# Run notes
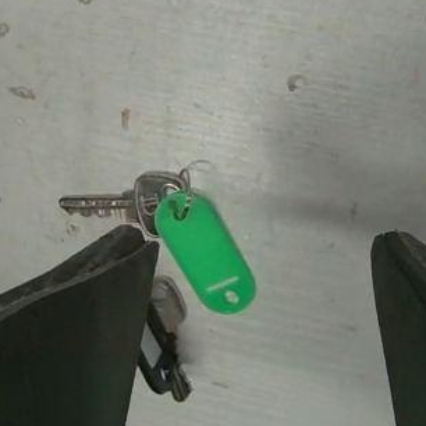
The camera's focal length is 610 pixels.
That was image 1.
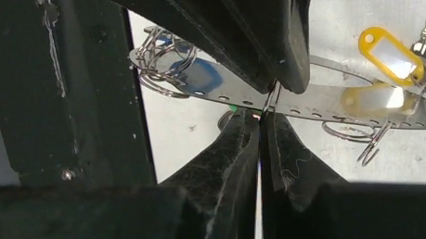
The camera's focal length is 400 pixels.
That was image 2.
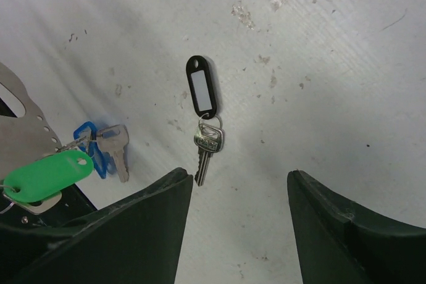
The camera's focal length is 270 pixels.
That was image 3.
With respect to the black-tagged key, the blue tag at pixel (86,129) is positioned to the left in the frame.
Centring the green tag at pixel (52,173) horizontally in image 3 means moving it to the right.
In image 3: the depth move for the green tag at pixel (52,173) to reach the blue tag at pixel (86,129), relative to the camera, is farther
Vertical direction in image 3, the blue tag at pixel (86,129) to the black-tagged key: up.
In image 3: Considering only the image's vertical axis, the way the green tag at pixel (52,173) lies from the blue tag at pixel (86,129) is down.
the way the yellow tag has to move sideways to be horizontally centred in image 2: left.
